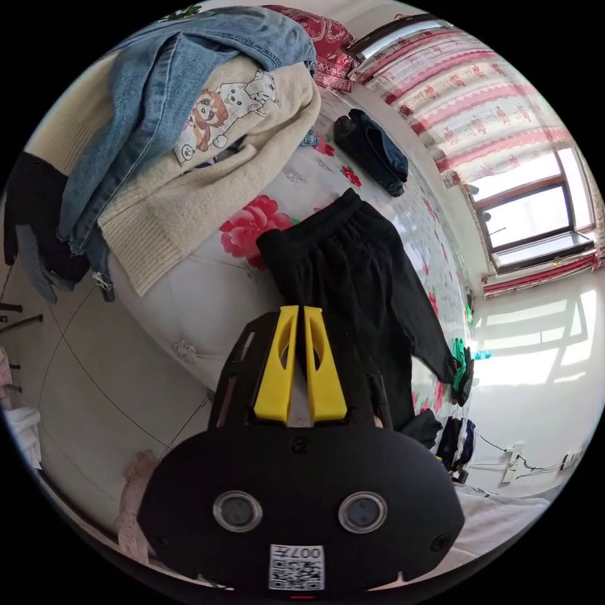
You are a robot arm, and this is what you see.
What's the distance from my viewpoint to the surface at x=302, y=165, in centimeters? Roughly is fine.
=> 37 cm.
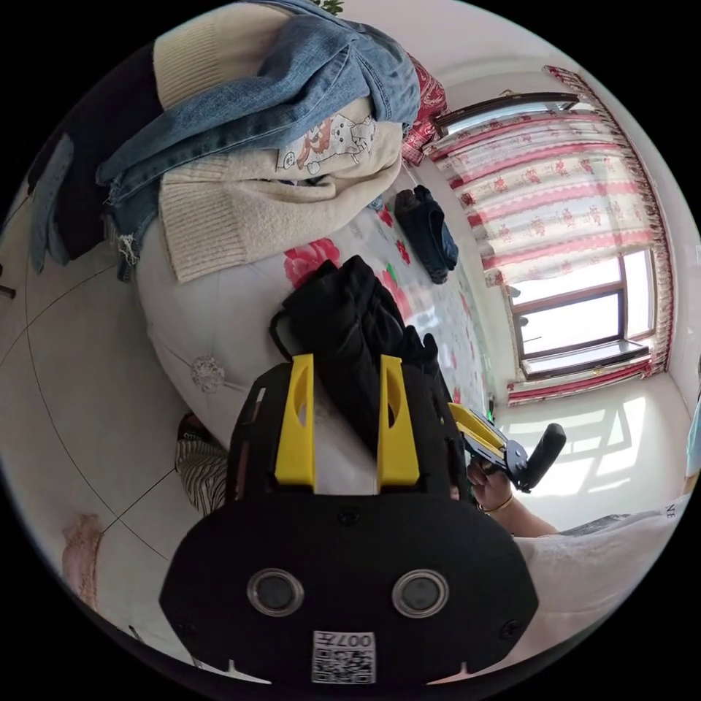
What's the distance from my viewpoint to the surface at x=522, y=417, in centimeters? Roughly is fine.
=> 201 cm.
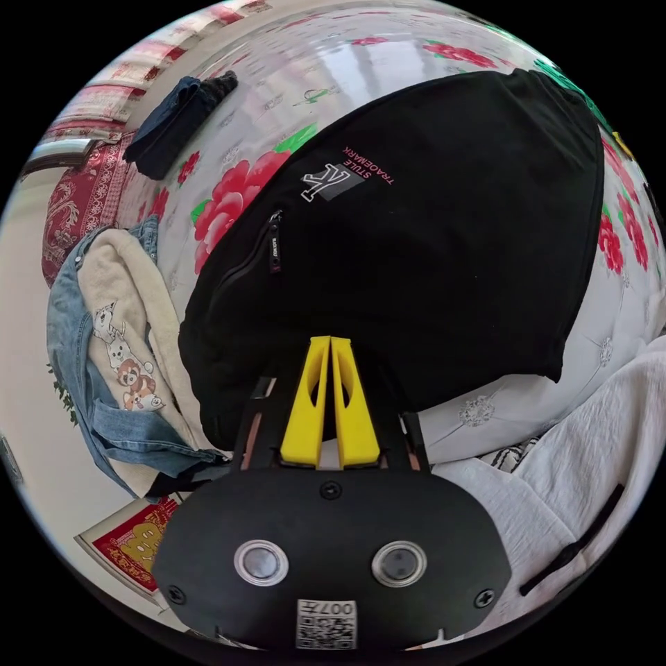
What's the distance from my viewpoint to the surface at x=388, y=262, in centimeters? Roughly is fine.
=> 16 cm.
